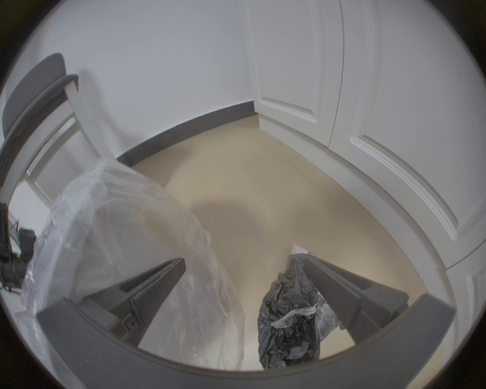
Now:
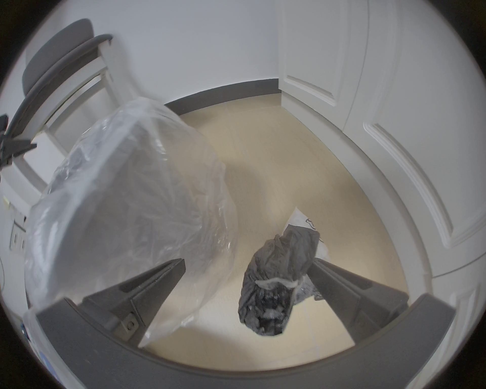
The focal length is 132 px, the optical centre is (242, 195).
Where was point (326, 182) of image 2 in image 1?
[321, 204]
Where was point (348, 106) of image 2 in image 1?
[331, 121]
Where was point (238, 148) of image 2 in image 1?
[223, 182]
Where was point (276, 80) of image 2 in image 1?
[252, 103]
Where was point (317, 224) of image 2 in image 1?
[320, 252]
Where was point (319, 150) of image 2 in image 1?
[307, 169]
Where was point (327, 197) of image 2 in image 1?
[325, 220]
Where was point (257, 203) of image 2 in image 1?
[253, 242]
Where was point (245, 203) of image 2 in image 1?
[241, 245]
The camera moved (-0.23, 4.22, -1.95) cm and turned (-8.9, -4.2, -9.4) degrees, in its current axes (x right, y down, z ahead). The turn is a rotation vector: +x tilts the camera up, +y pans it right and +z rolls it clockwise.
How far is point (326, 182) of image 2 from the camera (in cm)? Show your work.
Same point in image 1: (321, 204)
Lens distortion: too large to triangulate
Estimated depth ≈ 30.4 cm
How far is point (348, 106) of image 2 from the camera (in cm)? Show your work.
Same point in image 1: (331, 121)
Lens distortion: too large to triangulate
Estimated depth ≈ 22.1 cm
